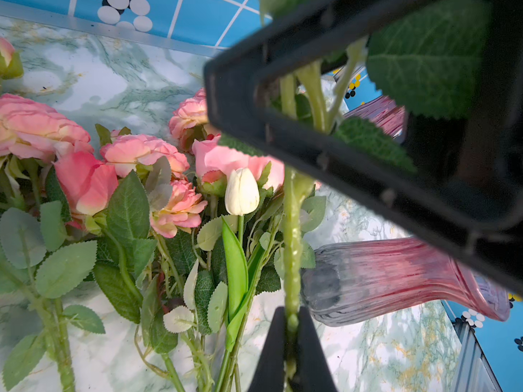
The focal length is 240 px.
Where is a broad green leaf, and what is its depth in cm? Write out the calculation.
Location: (63, 270)
Endpoints: (57, 251), (78, 284)
Span in pixels = √((78 - 57)² + (284 - 251)²) = 39 px
Physical span ≈ 2.9 cm
Distance from the camera = focal length × physical span / span in pixels = 240 × 2.9 / 39 = 17.8 cm
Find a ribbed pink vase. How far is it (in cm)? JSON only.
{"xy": [370, 279], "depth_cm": 27.2}
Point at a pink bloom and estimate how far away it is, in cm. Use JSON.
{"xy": [133, 150], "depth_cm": 21.8}
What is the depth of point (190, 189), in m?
0.25
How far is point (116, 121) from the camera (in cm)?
28.1
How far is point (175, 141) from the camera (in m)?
0.32
